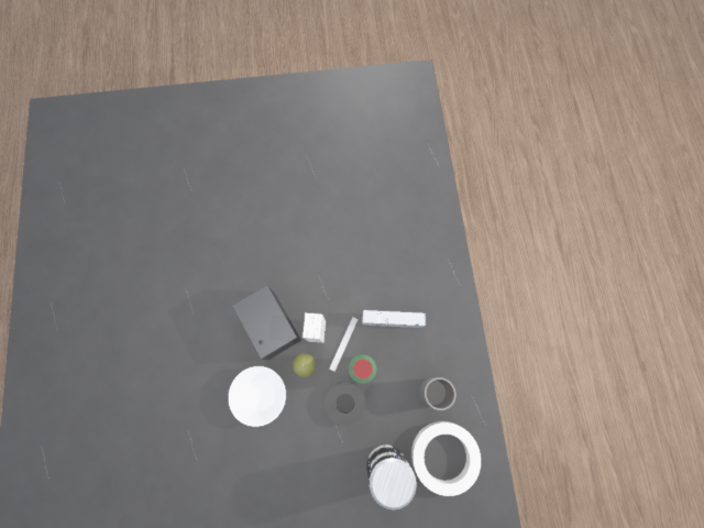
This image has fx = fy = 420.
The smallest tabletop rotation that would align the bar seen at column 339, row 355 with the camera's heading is 25°.
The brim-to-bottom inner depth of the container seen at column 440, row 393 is 0.06 m.
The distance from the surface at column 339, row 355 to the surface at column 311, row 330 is 0.11 m.
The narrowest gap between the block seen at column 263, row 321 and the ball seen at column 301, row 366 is 0.02 m.
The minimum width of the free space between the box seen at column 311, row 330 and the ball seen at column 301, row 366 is 0.02 m.
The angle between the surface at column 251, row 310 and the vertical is 90°.
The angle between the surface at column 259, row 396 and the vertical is 90°.
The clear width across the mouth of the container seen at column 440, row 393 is 0.05 m.
